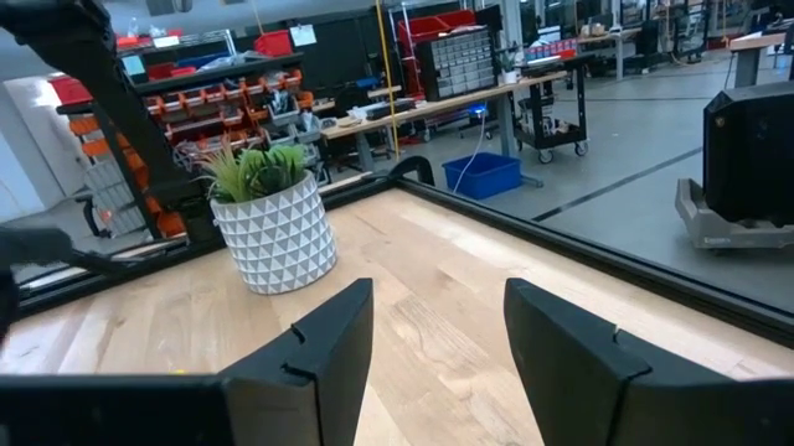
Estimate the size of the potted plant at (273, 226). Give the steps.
Physical size ≈ 17.8 cm
Endpoints: (248, 149), (295, 289)
Size in pixels = sqrt((295 - 248)^2 + (289 - 149)^2) = 148 px
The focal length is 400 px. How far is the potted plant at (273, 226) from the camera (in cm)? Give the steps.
Depth = focal length * physical size / size in pixels = 400 * 17.8 / 148 = 48.1 cm
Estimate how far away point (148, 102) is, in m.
1.873
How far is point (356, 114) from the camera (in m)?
2.476
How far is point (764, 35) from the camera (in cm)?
166.2
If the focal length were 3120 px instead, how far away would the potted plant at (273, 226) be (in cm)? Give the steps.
Depth = focal length * physical size / size in pixels = 3120 * 17.8 / 148 = 375.2 cm
